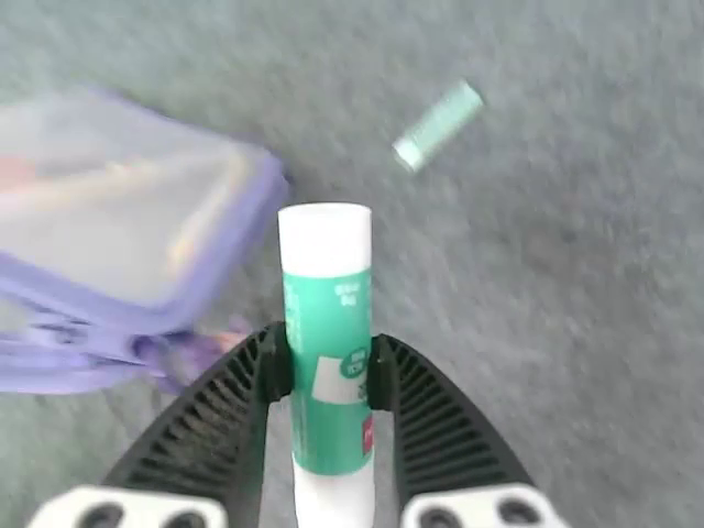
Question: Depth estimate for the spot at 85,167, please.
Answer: Somewhere near 323 millimeters.

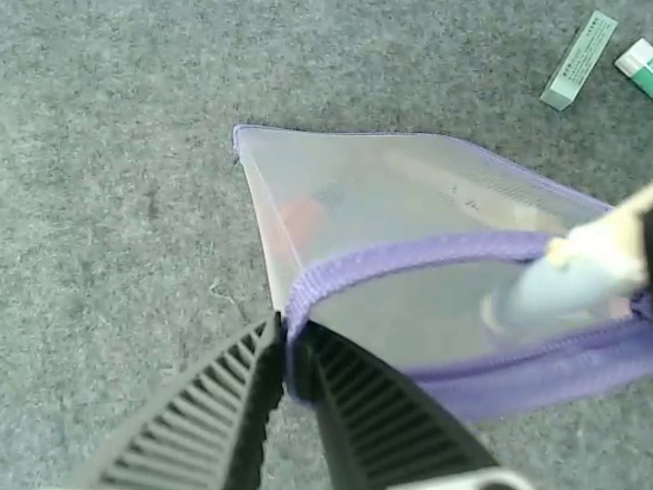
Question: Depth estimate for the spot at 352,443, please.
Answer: Somewhere near 89 millimeters.

